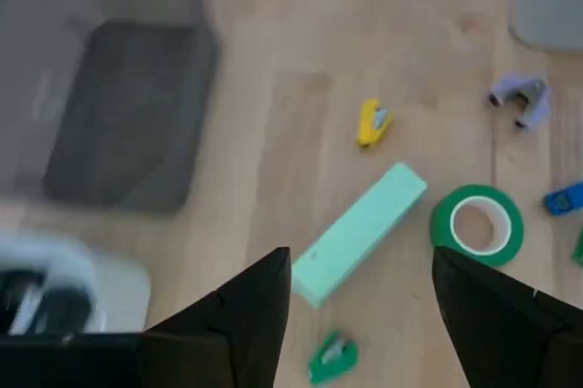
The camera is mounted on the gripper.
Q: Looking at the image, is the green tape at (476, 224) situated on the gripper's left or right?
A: Right
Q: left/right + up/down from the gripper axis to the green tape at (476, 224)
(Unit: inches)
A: Right by 4.0 in, down by 2.1 in
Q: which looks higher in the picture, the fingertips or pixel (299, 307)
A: The fingertips
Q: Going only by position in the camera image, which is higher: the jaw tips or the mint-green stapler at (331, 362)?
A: The jaw tips
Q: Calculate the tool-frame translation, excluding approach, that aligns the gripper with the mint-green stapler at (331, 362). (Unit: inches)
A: Left by 0.3 in, down by 5.2 in
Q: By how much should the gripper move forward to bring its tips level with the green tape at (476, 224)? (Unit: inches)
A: 5.7 in
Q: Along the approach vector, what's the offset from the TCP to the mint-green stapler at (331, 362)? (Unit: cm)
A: 8.9 cm
